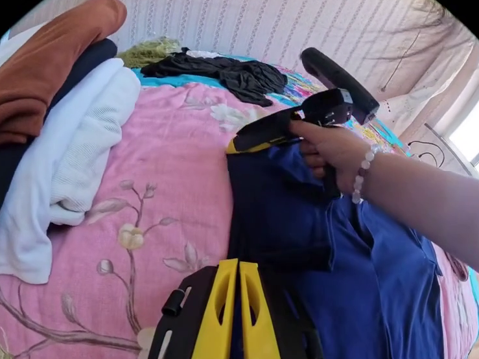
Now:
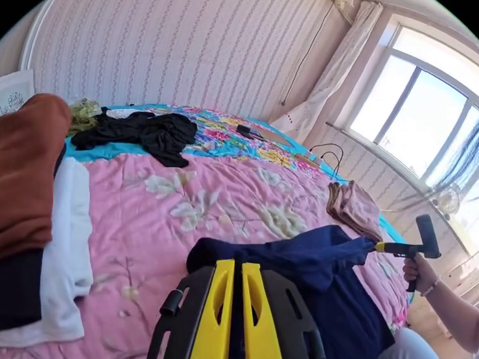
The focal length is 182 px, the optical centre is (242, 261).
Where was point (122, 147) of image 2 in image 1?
[196, 78]
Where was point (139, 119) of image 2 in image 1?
[222, 61]
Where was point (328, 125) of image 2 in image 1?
[427, 127]
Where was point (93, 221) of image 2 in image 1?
[126, 135]
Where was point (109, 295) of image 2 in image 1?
[101, 233]
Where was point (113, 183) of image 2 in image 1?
[171, 103]
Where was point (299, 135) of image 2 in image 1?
[395, 127]
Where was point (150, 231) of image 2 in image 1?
[196, 158]
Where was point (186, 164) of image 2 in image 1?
[269, 104]
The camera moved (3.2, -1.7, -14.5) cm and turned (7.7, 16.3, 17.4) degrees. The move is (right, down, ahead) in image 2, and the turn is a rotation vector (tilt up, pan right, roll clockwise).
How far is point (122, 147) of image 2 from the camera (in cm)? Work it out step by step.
In image 1: (196, 78)
Lens distortion: too large to triangulate
Depth by eye: about 55.6 cm
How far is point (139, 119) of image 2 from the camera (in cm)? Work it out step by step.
In image 1: (222, 61)
Lens distortion: too large to triangulate
Depth by eye: about 72.7 cm
